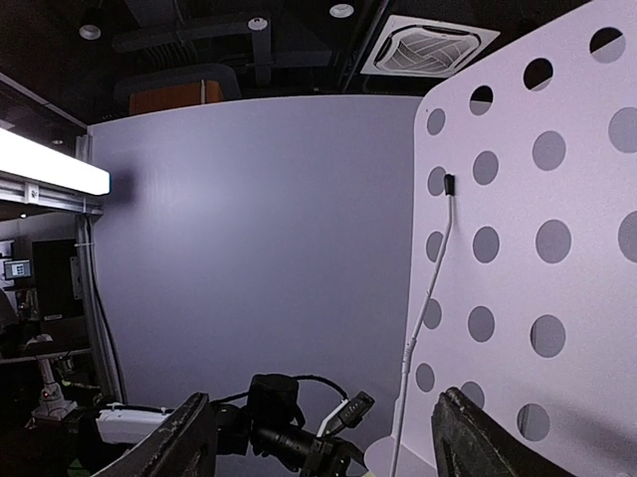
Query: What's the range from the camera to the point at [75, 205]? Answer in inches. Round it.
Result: The camera is 21 in from the point at [75, 205].
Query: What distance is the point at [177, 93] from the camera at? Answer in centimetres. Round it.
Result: It's 244 cm away.
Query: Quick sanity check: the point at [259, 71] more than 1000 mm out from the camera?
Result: Yes
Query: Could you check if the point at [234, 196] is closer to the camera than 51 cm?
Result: No
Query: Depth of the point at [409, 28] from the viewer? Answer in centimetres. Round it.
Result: About 214 cm from the camera.
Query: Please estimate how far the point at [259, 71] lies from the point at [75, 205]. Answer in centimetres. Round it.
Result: They're about 278 cm apart.
